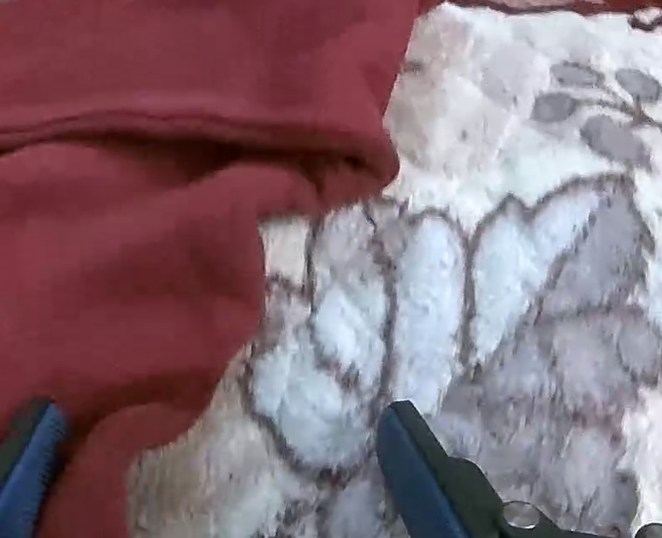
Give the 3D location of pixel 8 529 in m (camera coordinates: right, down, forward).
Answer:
(-0.052, 0.045, 0.069)

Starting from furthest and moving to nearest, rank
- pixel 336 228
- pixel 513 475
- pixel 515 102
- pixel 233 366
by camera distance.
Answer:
pixel 515 102 → pixel 336 228 → pixel 233 366 → pixel 513 475

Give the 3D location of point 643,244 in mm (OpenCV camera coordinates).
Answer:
(106, -8, 153)

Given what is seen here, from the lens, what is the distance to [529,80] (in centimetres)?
20.8

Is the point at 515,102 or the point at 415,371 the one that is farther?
the point at 515,102

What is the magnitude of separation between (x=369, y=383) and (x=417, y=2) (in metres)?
0.153

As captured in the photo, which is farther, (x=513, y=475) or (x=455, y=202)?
(x=455, y=202)

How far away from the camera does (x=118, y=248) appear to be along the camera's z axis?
146 millimetres

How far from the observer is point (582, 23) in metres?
0.238

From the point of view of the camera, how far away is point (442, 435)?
0.132 meters

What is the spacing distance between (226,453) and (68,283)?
6.9 cm

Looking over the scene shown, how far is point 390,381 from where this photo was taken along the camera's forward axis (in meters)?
0.141

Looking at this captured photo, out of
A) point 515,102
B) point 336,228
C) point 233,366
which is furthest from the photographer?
point 515,102

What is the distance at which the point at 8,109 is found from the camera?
198 mm

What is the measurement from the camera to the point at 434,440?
0.102m

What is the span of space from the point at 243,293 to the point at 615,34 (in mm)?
240

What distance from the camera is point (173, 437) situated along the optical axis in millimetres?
130

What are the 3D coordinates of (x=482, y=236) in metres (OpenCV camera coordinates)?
(0.048, -0.010, 0.162)

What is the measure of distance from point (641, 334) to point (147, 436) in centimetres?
14.3

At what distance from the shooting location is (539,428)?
12.9 cm

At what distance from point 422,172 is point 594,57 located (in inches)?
4.88

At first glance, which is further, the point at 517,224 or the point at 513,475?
the point at 517,224

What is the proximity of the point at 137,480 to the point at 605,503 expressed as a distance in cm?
12.9
